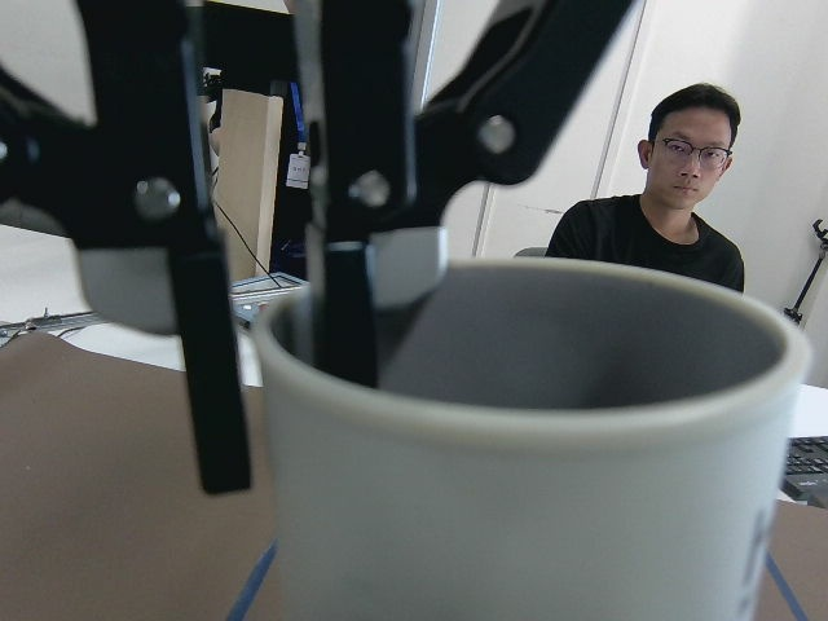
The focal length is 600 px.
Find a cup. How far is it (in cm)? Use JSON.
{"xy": [564, 446], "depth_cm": 7.5}
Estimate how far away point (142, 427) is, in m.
0.55
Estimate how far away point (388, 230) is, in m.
0.11
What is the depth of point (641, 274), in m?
0.15
